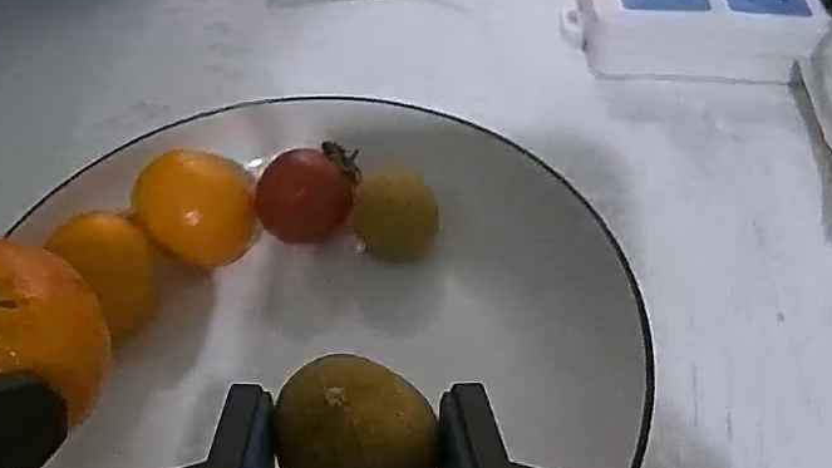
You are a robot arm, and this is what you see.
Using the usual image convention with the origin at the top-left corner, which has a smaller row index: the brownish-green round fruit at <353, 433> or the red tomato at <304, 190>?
the red tomato
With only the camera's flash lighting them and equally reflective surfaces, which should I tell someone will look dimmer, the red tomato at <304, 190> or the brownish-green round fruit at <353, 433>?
the red tomato
